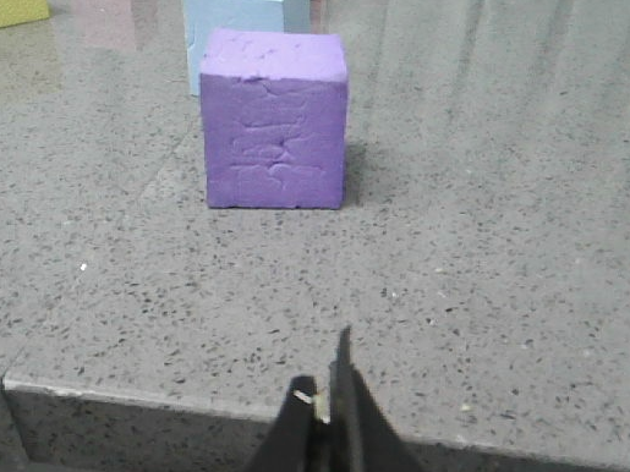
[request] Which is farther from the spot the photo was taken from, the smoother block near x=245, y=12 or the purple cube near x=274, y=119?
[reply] The smoother block
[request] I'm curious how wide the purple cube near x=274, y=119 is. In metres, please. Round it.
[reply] 0.06 metres
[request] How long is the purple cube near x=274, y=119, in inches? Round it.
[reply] 3 inches
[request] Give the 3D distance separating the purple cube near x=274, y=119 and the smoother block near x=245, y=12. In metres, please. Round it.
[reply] 0.12 metres
